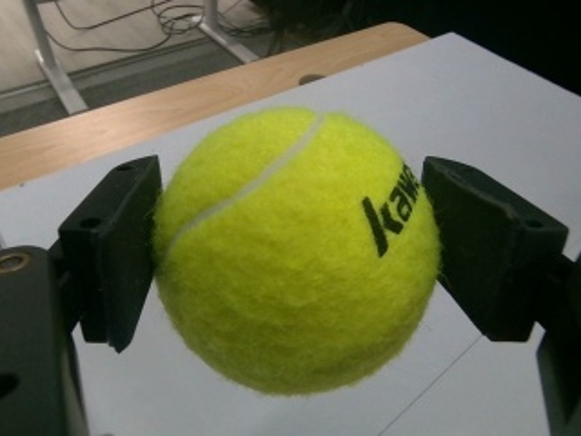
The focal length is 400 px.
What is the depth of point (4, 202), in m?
0.306
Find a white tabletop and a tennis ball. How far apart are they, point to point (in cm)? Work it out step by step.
White tabletop: pixel (516, 109), depth: about 46.0 cm
Tennis ball: pixel (296, 247), depth: about 7.7 cm
Offset in the image plane: about 31.9 cm
Depth offset = 46.0 - 7.7 = 38.3 cm
Straight-line distance = sqrt(offset in the image plane^2 + depth offset^2) = sqrt(31.9^2 + 38.3^2) = 49.8 cm
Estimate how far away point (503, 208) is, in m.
0.081
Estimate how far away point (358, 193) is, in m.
0.081
